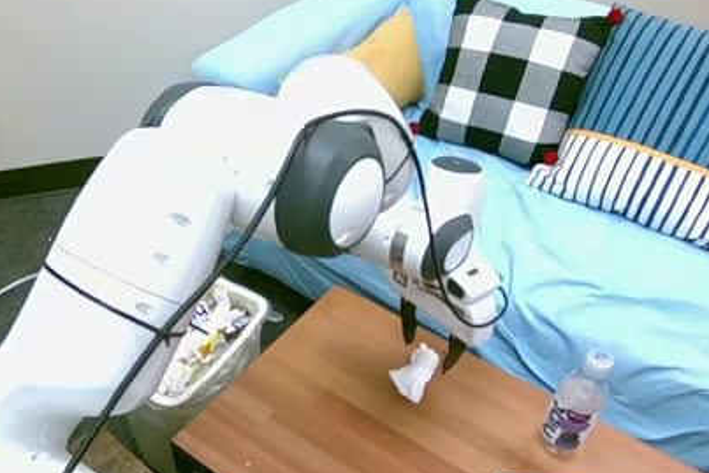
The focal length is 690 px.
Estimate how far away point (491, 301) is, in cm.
96.7
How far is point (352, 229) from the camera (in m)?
0.50
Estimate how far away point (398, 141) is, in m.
0.62
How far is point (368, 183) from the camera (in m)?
0.50
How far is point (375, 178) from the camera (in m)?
0.50
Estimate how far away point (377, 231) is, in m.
0.88
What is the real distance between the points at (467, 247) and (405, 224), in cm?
9.4
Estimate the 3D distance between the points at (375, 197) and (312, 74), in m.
0.15
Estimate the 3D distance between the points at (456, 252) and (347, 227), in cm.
41.4
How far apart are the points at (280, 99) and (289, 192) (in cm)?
10.1
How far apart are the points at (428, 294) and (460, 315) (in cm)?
6.6
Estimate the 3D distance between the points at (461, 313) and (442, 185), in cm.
20.4
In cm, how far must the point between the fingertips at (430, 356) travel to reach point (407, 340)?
4.6
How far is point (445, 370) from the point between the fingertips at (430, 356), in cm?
5.1
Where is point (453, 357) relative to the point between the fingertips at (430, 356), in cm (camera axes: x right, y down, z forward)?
2.0, 0.0, -6.6
